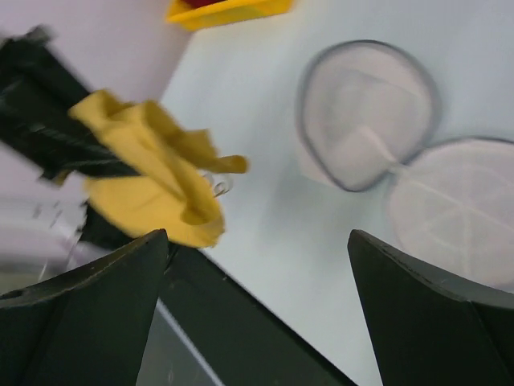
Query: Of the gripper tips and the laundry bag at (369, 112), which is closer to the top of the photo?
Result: the laundry bag at (369, 112)
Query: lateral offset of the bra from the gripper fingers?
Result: 70 mm left
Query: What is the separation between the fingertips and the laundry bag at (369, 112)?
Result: 294 mm
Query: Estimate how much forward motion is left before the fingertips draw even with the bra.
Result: 61 mm
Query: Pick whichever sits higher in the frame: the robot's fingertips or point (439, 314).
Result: the robot's fingertips
